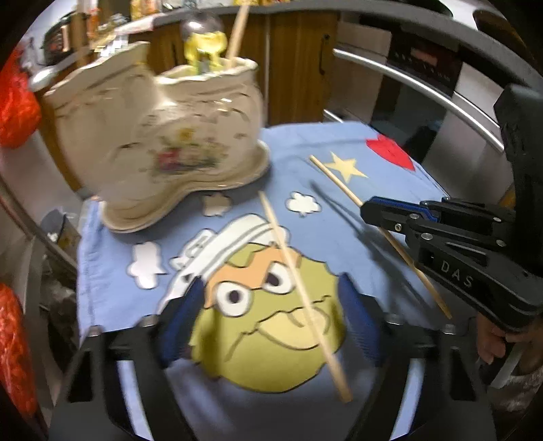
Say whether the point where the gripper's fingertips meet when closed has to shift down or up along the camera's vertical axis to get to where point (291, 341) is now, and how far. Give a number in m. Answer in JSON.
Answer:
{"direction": "down", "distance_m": 0.044}

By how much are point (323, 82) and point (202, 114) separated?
63.4 cm

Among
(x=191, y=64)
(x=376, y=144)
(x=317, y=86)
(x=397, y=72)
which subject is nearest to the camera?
(x=191, y=64)

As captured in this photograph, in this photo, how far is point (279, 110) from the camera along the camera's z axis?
0.92 m

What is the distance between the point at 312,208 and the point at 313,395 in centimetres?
15.8

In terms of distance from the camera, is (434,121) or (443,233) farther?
(434,121)

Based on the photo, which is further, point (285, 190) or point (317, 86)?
point (317, 86)

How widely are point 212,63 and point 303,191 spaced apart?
156 millimetres

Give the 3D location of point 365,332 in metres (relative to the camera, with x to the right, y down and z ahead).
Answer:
(0.042, 0.048, 0.078)

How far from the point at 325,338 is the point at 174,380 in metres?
0.11

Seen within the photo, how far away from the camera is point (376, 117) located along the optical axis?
1.508ft

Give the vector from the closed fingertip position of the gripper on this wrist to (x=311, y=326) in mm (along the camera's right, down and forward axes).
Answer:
(27, 36, 0)

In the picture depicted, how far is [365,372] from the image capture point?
0.11 meters

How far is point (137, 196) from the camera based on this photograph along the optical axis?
0.445 ft

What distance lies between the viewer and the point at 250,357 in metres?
0.12

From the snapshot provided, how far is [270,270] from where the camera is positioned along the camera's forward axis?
0.514 feet

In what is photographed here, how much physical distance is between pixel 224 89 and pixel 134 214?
0.409 ft

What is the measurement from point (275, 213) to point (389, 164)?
7.13 inches

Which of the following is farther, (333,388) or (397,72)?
(397,72)

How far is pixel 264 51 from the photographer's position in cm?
75.0

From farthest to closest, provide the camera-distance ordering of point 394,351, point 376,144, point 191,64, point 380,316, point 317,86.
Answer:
point 317,86 > point 376,144 > point 191,64 > point 380,316 > point 394,351

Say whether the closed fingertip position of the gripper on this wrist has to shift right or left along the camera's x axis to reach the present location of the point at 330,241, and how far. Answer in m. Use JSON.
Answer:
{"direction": "right", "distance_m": 0.050}

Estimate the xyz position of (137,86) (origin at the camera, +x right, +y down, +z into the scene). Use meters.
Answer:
(-0.085, -0.087, 0.090)

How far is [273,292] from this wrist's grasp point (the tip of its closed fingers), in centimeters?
2.1

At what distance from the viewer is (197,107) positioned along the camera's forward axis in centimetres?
11.9

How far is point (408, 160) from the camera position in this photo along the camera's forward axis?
256 mm

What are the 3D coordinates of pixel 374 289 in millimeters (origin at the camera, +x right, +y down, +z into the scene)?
(82, 52, 147)
